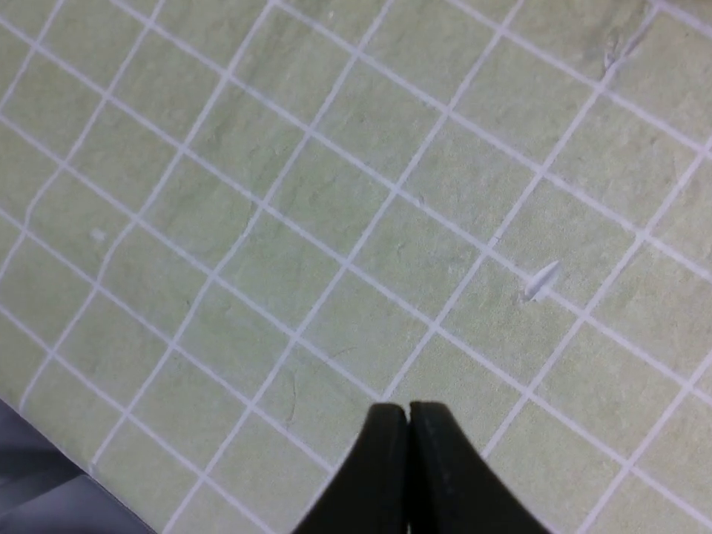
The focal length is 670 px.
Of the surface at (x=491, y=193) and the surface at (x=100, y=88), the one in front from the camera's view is the surface at (x=491, y=193).
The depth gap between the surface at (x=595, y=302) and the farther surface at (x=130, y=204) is 5 cm.
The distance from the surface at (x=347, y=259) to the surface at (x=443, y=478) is 22 cm.
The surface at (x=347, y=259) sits 30 cm from the camera.
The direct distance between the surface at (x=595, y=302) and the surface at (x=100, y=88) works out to 25 cm.
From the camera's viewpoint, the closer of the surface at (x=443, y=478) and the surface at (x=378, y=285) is the surface at (x=443, y=478).
